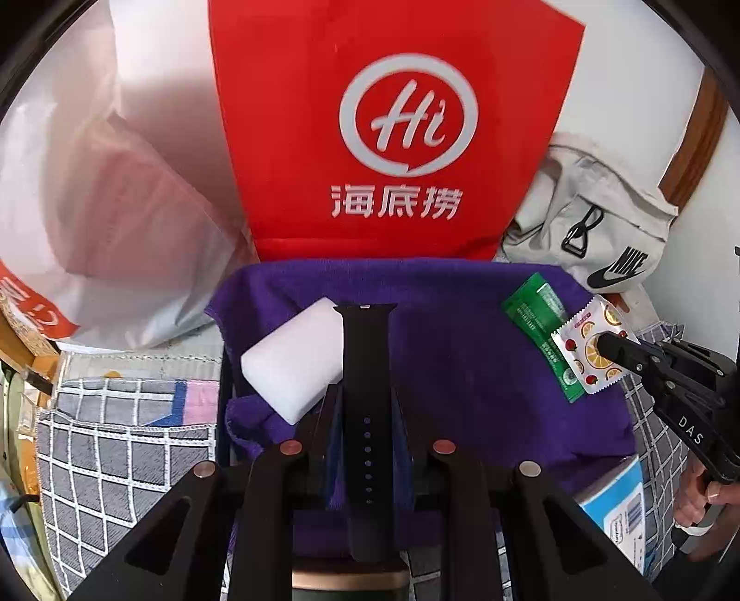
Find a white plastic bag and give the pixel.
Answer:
[116,208]

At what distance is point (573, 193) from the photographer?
0.205 meters

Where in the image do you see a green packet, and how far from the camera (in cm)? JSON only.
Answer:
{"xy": [539, 319], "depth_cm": 24.2}

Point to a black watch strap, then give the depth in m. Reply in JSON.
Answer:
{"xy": [368, 352], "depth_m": 0.123}

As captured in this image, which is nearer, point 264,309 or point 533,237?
point 264,309

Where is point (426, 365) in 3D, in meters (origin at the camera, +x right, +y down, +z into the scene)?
(0.049, 0.035, 0.222)

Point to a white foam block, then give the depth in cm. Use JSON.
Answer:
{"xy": [287, 365], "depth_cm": 16.7}

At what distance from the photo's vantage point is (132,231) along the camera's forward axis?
12.2 centimetres

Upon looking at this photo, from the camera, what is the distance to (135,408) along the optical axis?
0.570ft

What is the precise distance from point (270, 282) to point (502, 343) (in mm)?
210

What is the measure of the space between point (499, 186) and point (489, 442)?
19.8cm

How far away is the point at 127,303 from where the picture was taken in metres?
0.141

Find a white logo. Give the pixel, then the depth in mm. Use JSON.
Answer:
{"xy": [393, 139], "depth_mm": 148}

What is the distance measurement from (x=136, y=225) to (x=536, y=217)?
1.108ft

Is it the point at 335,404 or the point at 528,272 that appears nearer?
the point at 335,404

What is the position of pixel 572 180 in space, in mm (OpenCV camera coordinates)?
(199, -135, 194)

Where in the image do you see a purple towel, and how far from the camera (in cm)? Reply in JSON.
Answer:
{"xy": [463, 370], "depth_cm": 22.3}

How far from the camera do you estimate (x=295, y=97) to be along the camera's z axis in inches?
4.64

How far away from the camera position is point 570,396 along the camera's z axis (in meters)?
0.215

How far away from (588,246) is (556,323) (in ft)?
0.332

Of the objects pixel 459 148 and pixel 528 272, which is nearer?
pixel 459 148

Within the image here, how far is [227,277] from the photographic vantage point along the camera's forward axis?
0.206 meters

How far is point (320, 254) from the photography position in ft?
0.760
